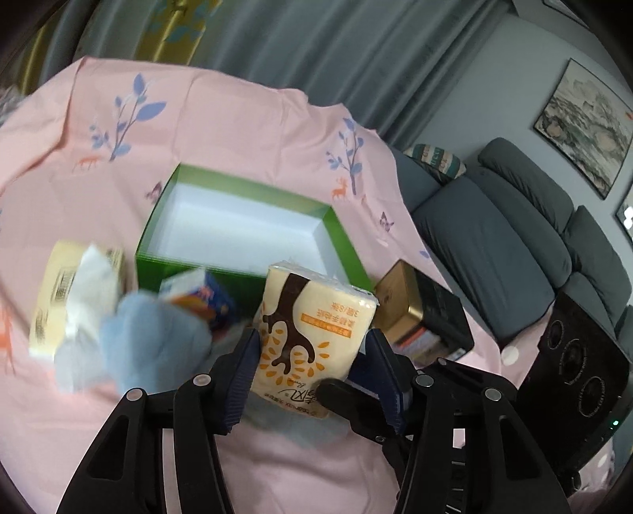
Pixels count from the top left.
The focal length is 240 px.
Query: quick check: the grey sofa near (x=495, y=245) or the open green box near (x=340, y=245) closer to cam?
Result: the open green box
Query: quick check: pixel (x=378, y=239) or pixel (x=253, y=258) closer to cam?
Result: pixel (x=253, y=258)
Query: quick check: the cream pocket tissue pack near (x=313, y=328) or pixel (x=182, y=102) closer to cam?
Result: the cream pocket tissue pack near (x=313, y=328)
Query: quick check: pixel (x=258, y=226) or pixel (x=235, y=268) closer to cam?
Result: pixel (x=235, y=268)
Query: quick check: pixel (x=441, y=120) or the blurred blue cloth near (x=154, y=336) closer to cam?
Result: the blurred blue cloth near (x=154, y=336)
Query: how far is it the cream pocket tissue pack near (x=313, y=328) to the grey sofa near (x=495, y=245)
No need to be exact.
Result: 0.94 meters
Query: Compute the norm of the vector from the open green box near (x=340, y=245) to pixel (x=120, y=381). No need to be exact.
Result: 0.34 meters
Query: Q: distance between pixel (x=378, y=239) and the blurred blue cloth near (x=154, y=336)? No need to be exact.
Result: 0.55 meters
